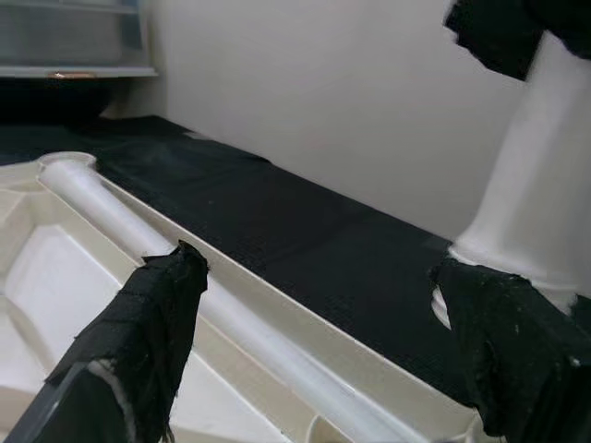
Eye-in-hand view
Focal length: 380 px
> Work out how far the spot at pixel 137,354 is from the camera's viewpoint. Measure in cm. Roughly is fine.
6 cm.
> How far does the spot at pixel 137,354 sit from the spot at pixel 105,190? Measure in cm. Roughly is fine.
28 cm.
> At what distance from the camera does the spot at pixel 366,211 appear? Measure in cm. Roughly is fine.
48 cm.
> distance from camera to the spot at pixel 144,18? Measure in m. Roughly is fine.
0.75 m.
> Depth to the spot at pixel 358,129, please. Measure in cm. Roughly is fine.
53 cm.
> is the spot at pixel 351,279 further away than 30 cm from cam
Yes.
